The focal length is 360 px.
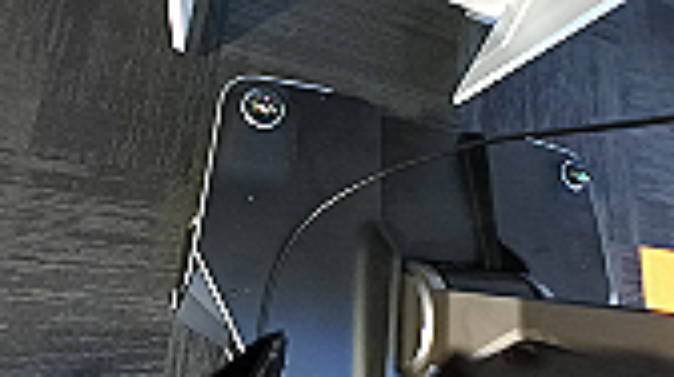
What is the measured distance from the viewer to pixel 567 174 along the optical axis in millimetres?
616

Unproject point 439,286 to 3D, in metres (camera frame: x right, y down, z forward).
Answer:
(0.111, 0.092, 0.374)

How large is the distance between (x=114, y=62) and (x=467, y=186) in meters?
0.671

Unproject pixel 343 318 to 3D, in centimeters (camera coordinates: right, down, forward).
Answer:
(1.3, 13.9, 41.6)

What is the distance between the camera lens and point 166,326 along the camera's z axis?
620 mm

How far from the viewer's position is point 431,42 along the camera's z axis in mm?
924

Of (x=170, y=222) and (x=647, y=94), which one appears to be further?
(x=647, y=94)

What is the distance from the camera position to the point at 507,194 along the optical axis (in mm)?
568

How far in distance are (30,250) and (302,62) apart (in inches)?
24.10

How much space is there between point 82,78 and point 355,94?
0.533 metres

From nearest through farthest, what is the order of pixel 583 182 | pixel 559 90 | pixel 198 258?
pixel 198 258, pixel 583 182, pixel 559 90

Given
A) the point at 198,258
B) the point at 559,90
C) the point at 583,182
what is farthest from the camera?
the point at 559,90

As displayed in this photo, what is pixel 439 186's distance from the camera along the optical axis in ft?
1.861

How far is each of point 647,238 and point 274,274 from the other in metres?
1.204

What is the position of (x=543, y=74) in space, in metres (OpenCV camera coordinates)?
(0.617, -0.363, 1.044)

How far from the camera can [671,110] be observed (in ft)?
3.979

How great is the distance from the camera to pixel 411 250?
504 mm

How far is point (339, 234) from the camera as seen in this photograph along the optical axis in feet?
1.472

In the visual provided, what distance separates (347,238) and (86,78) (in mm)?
567

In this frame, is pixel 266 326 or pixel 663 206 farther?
pixel 663 206

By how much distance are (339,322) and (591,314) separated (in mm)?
247

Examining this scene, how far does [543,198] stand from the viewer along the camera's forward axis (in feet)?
1.941
